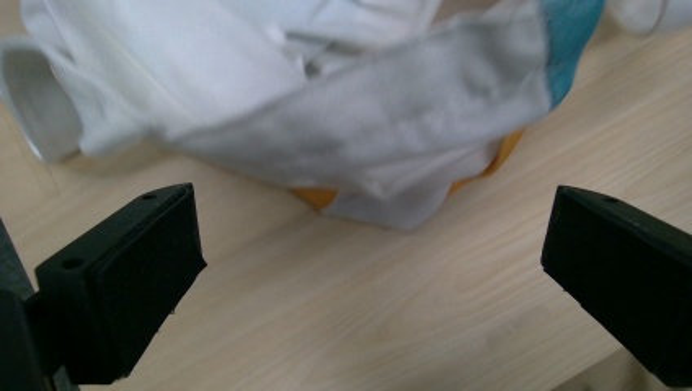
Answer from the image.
camera range to the spot at (652, 72):
8 inches
camera range to the spot at (337, 176):
5 inches
range to the spot at (428, 209):
7 inches
camera range to the spot at (203, 147):
5 inches
depth reading for the spot at (443, 222):
8 inches
lens-to-spot at (441, 300) distance:
8 inches
the spot at (361, 321) observed depth:
8 inches
